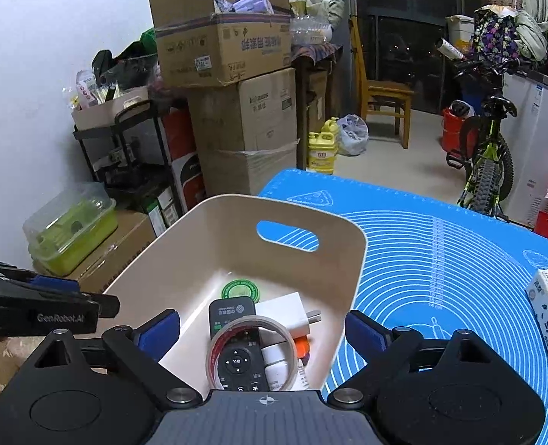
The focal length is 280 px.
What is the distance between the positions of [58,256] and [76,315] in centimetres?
75.8

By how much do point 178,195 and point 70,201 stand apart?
46.1 centimetres

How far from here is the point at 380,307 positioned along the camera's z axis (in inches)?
13.24

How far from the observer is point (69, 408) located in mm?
39

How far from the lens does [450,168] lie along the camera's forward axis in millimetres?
1614

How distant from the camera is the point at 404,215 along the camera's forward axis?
48.9cm

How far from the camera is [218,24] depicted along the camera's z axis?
642mm

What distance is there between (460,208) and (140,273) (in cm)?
58.4

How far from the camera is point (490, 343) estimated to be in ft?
0.868

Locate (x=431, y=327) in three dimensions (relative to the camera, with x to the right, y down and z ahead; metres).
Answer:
(0.201, 0.129, 0.301)

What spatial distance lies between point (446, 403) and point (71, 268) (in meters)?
0.966

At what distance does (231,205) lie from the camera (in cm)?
34.5

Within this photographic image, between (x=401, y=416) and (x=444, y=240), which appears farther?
(x=444, y=240)

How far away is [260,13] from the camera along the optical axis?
0.767 m

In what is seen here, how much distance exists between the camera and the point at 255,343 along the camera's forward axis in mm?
258

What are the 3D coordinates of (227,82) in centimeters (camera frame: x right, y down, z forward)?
(-13.6, -42.2, 76.6)

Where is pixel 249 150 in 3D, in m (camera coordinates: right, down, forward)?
(-0.085, -0.257, 0.989)

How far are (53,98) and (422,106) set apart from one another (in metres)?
3.220

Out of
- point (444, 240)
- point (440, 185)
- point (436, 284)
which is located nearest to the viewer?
point (436, 284)

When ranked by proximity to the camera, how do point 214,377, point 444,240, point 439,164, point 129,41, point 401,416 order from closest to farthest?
point 401,416 → point 214,377 → point 444,240 → point 129,41 → point 439,164

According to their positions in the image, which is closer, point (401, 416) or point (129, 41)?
point (401, 416)

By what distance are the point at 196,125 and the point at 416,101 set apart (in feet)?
8.797

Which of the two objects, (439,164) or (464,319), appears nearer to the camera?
(464,319)
